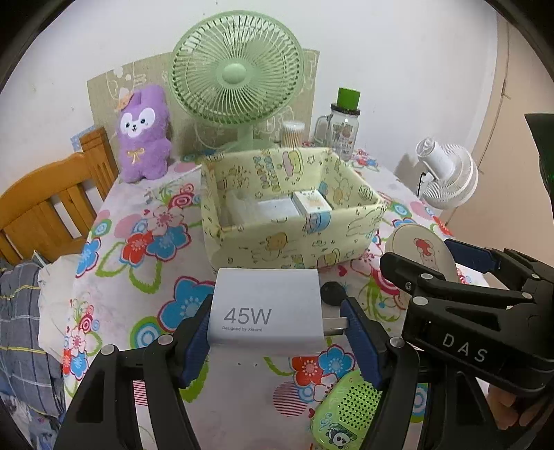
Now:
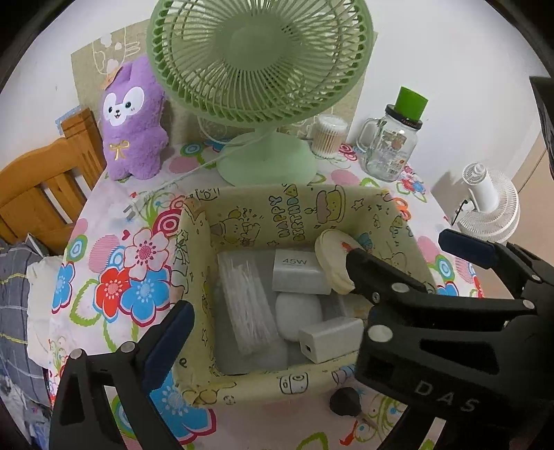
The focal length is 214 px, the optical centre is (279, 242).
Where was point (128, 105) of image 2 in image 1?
[143, 121]
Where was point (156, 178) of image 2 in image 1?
[164, 177]
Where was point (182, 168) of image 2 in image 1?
[184, 169]
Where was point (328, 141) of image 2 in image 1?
[292, 138]
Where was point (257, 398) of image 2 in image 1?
[257, 223]
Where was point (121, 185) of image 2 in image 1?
[135, 185]
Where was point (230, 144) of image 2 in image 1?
[219, 149]
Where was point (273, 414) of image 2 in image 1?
hidden
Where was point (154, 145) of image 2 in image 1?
[163, 151]
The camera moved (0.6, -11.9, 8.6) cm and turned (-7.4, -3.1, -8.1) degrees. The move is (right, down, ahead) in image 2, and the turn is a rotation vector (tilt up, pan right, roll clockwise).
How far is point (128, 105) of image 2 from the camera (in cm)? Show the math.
In image 1: (143, 121)
Lens distortion: too large to triangulate
Depth by eye ≈ 21.5 cm
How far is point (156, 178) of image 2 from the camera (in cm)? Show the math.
In image 1: (164, 177)
Lens distortion: too large to triangulate
Depth by eye ≈ 31.2 cm
